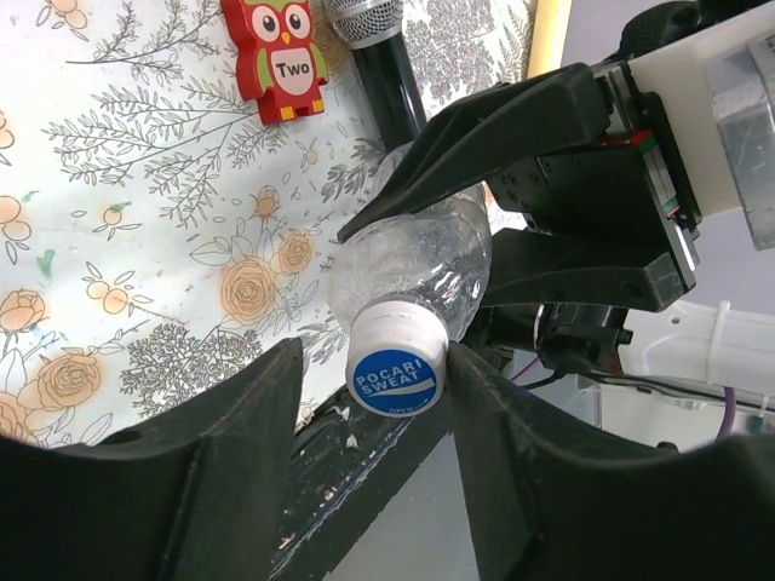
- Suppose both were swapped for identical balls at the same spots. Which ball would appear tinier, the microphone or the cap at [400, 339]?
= the microphone
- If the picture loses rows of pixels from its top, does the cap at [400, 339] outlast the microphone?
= yes
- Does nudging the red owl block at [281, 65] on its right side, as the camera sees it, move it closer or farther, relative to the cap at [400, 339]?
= farther
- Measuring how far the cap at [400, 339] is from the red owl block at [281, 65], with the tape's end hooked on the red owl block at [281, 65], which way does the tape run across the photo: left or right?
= right
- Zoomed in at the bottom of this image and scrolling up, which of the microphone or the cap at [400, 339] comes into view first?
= the cap
